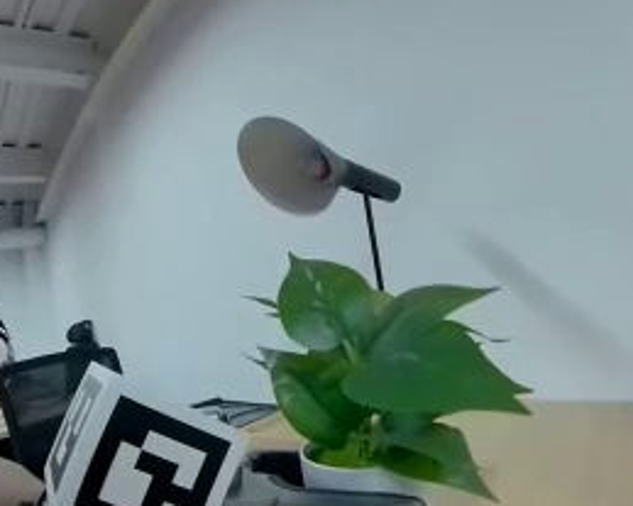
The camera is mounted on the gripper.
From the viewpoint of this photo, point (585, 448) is 34.1 centimeters away.
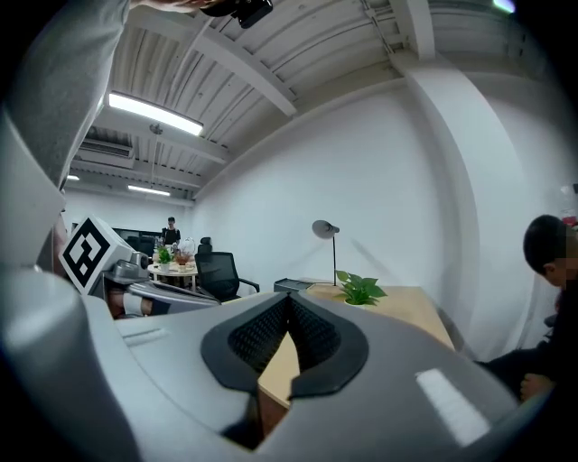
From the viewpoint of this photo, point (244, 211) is 203.5 centimeters away.
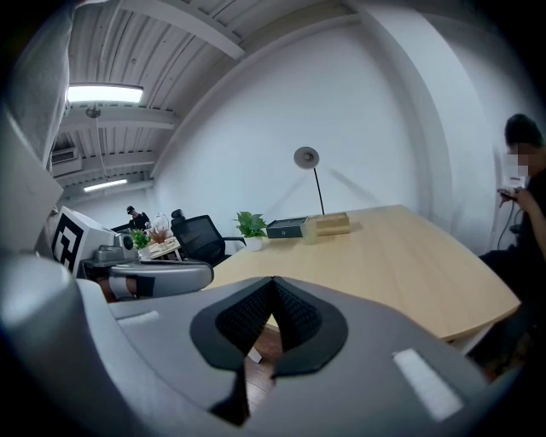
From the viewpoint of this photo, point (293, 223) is 73.9 centimeters away.
